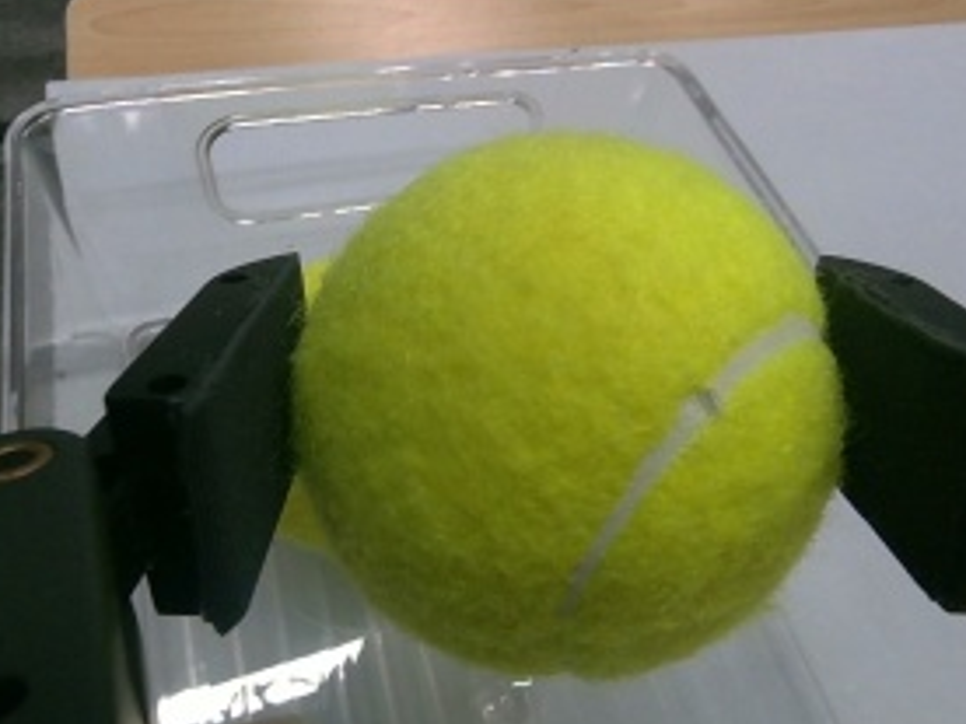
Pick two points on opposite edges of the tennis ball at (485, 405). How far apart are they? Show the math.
True size: about 6.6 cm
Endpoints: (295, 405), (838, 405)
Apparent size = 838 - 295 = 543 px
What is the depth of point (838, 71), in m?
0.34
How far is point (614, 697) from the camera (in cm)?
17.8
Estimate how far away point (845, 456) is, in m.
0.10
